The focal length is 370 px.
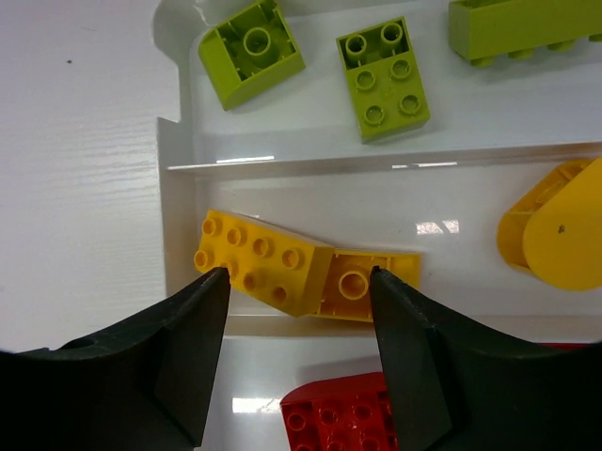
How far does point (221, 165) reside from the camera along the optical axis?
0.555 feet

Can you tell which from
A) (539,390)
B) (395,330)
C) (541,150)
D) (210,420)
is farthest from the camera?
(210,420)

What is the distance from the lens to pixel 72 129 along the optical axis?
215mm

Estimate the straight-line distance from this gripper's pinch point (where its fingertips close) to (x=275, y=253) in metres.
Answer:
0.016

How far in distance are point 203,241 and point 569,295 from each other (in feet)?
0.575

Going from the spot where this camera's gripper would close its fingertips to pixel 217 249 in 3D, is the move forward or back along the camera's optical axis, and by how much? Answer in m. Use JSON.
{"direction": "forward", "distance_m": 0.026}

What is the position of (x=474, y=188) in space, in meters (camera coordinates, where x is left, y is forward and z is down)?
(-0.085, 0.178, -0.017)

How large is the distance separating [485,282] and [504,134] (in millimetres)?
71

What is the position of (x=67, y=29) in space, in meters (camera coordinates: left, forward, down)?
(0.134, 0.212, -0.113)

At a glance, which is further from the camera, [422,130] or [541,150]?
[422,130]

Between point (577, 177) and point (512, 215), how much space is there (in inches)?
1.17

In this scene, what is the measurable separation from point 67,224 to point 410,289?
20.3cm

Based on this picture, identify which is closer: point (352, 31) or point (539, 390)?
point (539, 390)

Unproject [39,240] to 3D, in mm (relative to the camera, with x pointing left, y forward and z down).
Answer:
(156, 222, 10)

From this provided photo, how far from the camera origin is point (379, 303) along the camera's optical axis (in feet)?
0.421

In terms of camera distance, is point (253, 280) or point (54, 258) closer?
point (253, 280)

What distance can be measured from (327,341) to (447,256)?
7.4cm

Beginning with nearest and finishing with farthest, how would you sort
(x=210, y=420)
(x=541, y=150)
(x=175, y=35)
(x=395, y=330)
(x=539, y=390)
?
(x=539, y=390) < (x=395, y=330) < (x=541, y=150) < (x=175, y=35) < (x=210, y=420)

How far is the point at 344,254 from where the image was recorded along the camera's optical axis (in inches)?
6.59

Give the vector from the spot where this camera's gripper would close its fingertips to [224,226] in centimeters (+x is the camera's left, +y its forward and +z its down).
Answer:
(3.5, 2.6, -1.9)

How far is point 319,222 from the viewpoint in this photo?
0.191 meters

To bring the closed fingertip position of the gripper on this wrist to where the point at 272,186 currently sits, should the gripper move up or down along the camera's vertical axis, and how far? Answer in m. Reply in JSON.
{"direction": "up", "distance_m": 0.040}

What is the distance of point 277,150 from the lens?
0.192m

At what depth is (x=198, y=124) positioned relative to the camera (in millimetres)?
199

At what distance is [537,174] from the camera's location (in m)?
0.173

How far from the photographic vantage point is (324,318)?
188 mm

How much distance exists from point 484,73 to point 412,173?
57 millimetres
